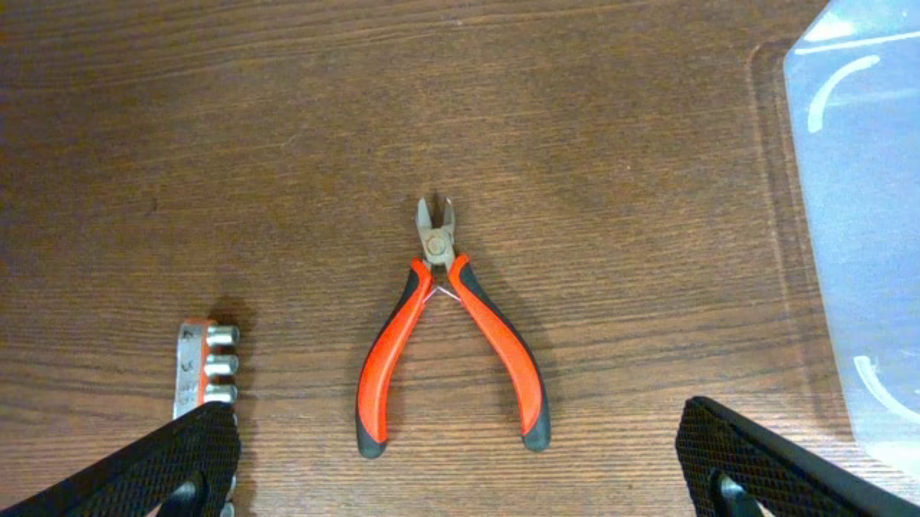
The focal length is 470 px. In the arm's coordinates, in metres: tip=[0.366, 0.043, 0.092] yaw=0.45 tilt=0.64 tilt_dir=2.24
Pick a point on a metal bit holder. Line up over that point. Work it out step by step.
Metal bit holder: pixel (206, 365)
Where the gripper would land: (497, 380)
Offset right in the image ~ -0.122 m
Offset up in the image ~ 0.005 m
Image right, in the arm's axes = (cos(yaw), sin(yaw)) = (cos(0.45), sin(0.45)) = (0.900, 0.435)
Image up, in the arm's axes = (-sin(yaw), cos(yaw)) = (-0.435, 0.900)
Move = offset right * image right + offset up * image up = -0.122 * (0.900, 0.435) + 0.005 * (-0.435, 0.900) = (-0.112, -0.049) m
Target = tip + move = (0.366, 0.043) + (-0.112, -0.049) = (0.254, -0.006) m
Distance to move = sqrt((-0.112)**2 + (-0.049)**2) = 0.122 m
Already lined up (within 0.02 m)? 0.122 >= 0.02, so no
